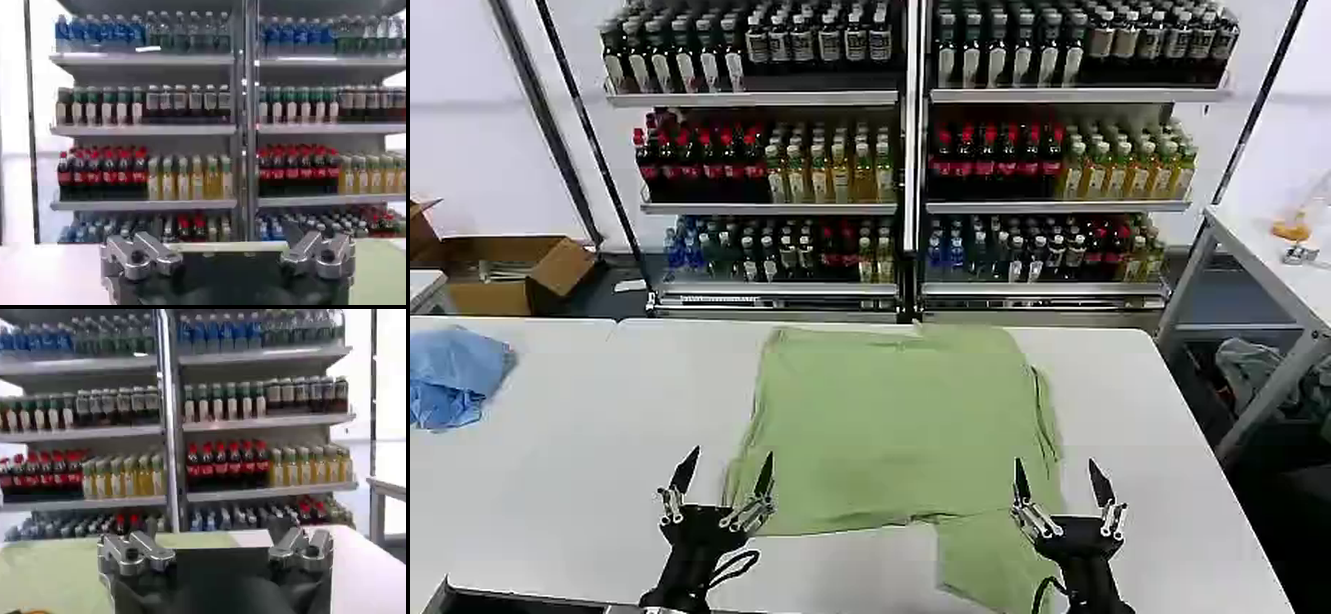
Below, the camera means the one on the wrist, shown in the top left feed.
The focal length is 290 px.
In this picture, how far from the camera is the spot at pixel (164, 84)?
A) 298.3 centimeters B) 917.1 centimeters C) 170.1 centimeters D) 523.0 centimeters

C

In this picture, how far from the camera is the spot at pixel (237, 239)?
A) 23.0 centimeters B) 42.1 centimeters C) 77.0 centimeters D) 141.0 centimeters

D

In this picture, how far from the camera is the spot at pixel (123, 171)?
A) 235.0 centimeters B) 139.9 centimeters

B

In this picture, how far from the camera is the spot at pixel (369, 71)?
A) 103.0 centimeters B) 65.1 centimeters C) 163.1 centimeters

C

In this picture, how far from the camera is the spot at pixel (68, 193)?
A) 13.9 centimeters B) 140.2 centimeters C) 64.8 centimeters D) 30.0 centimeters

B

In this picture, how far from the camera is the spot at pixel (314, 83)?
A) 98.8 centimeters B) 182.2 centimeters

B

